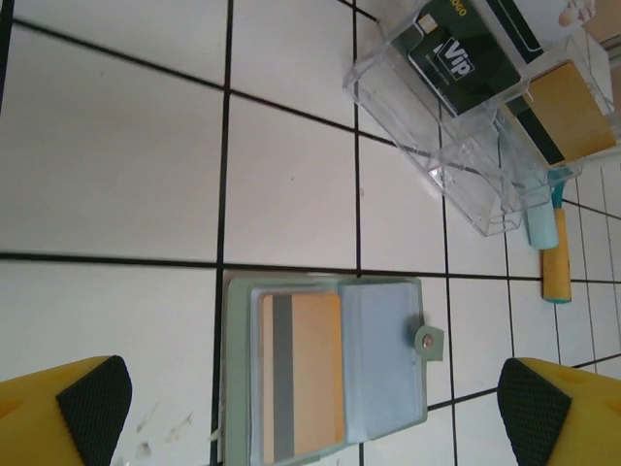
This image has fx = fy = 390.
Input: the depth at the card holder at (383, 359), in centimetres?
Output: 25.0 centimetres
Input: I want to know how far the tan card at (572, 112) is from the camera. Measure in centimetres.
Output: 29.4 centimetres
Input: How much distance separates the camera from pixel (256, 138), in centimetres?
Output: 22.5 centimetres
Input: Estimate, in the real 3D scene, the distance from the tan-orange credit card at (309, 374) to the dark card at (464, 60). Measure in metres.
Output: 0.234 metres
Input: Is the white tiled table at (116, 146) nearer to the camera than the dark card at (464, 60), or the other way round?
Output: the white tiled table
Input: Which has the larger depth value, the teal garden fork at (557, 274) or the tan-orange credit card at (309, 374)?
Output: the teal garden fork
